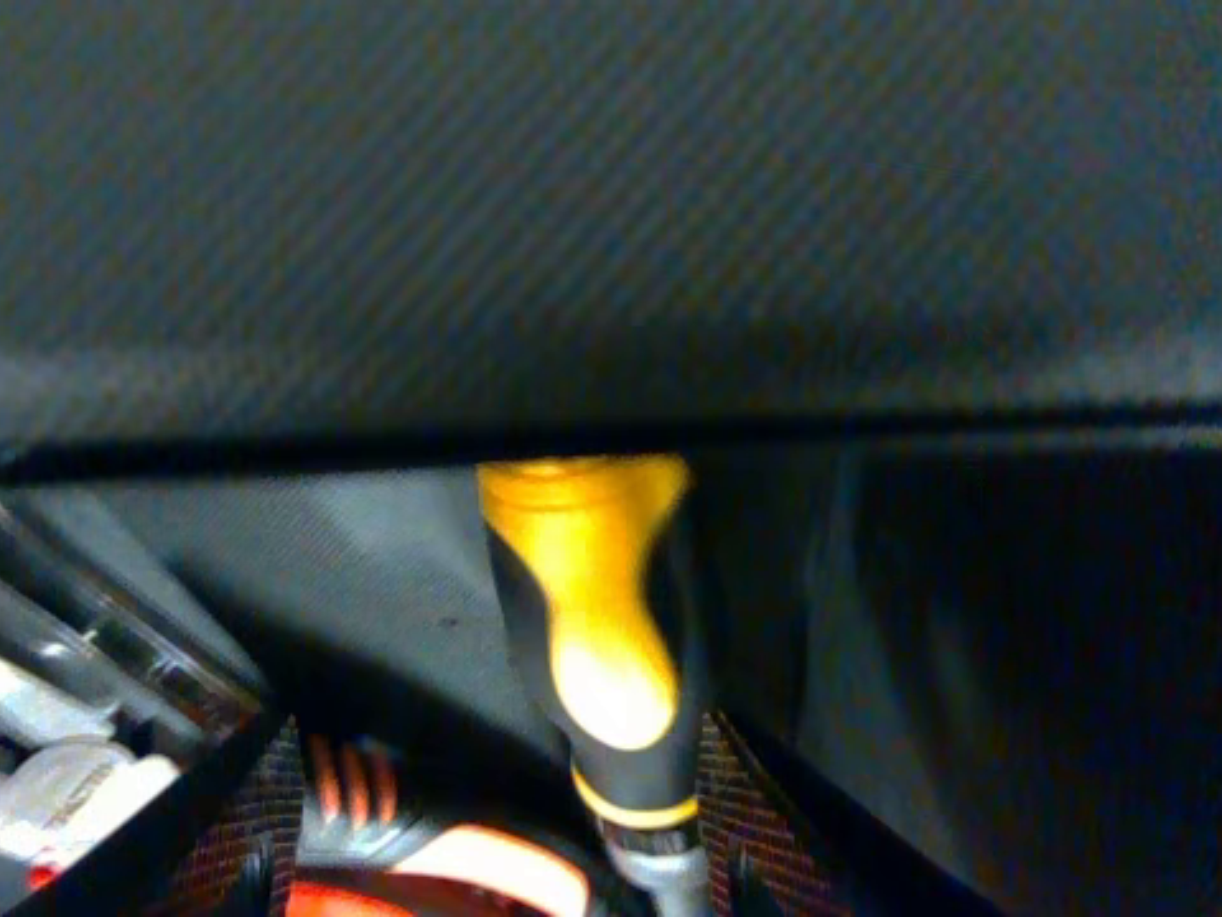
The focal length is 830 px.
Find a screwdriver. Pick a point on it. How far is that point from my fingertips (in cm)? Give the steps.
Where the fingertips would meet: at (499, 753), depth ≈ 9.5 cm
Screwdriver: at (596, 584), depth ≈ 9.1 cm
Forward = object depth - fingertip depth = 9.1 - 9.5 = -0.4 cm
Right of the fingertips ≈ 1.1 cm
Down from the fingertips ≈ -2.0 cm
Straight-line distance = √(forward² + right² + down²) = √((-0.4)² + 1.1² + (-2.0)²) = 2.3 cm
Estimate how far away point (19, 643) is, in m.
0.10
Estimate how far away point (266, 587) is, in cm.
12.9
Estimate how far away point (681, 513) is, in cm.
9.2
